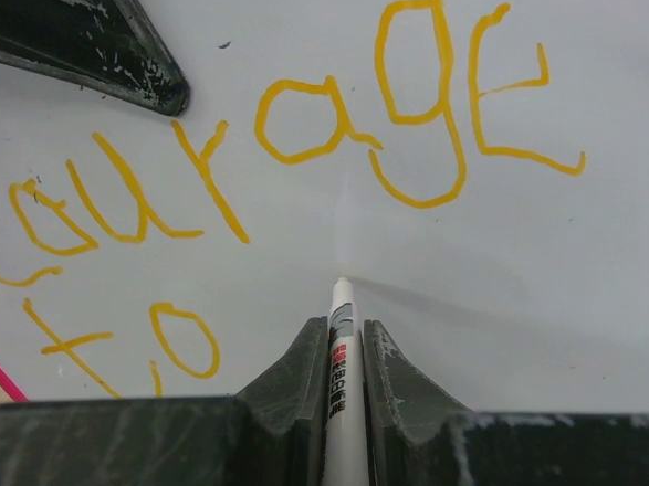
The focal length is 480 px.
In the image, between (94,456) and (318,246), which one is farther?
(318,246)

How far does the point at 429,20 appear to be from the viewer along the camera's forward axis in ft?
0.490

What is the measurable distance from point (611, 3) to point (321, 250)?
12.8 cm

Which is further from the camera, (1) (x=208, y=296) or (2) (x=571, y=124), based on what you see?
(1) (x=208, y=296)

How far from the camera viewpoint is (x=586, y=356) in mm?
211

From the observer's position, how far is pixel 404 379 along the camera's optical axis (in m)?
0.094

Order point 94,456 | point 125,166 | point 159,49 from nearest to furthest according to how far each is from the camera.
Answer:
point 94,456 → point 159,49 → point 125,166

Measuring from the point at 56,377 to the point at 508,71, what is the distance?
0.756ft

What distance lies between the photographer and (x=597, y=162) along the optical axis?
0.169 metres

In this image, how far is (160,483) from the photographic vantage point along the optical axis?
0.104 feet

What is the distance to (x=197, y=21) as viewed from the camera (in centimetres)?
15.3

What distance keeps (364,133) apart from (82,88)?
0.312 feet

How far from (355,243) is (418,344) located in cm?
5.8

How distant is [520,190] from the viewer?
17.5 centimetres

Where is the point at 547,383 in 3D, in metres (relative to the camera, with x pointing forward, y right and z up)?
(0.220, 0.106, -0.067)

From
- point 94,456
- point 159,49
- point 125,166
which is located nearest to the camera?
point 94,456

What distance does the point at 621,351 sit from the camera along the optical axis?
20.9 centimetres

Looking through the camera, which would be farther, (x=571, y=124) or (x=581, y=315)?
(x=581, y=315)

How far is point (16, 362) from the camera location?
0.224m

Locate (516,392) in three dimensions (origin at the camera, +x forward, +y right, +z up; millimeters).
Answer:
(223, 92, -72)

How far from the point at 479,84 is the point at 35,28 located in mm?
138

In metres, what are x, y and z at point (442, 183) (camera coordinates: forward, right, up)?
(0.175, 0.044, 0.022)

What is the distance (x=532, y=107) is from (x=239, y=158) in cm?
10.4
